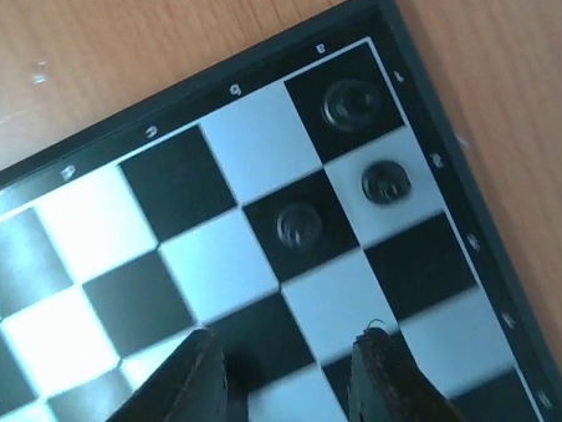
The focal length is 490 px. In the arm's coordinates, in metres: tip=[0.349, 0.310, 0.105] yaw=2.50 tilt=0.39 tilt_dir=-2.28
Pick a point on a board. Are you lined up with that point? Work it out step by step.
Board: at (285, 202)
Where the gripper would land: (283, 263)
Error right in the picture ≈ 0.000 m
Error up in the picture ≈ 0.021 m
Picture right, in the arm's axes = (cos(yaw), sin(yaw)) = (cos(2.50), sin(2.50)) = (-0.801, 0.598)
Picture up, in the arm's axes = (-sin(yaw), cos(yaw)) = (-0.598, -0.801)
Move = error right × picture right + error up × picture up = 0.000 × (-0.801, 0.598) + 0.021 × (-0.598, -0.801) = (-0.013, -0.017) m
Target = tip + move = (0.349, 0.310) + (-0.013, -0.017) = (0.336, 0.293) m
Length of the move = √((-0.013)² + (-0.017)²) = 0.021 m
Lined up (within 0.02 m)? 0.021 ≥ 0.02, so no
